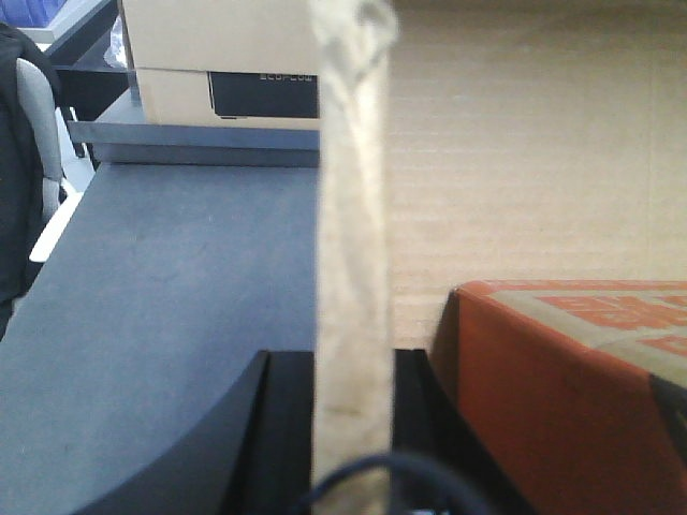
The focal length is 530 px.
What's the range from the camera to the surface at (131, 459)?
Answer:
The estimated depth of the surface at (131, 459) from the camera is 19.7 in.
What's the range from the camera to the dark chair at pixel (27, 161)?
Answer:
The estimated depth of the dark chair at pixel (27, 161) from the camera is 39.7 in.
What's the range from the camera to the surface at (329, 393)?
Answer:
The estimated depth of the surface at (329, 393) from the camera is 2.8 in.
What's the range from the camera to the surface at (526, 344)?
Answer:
The estimated depth of the surface at (526, 344) from the camera is 7.1 in.
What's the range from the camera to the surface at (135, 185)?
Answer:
The estimated depth of the surface at (135, 185) from the camera is 32.4 in.
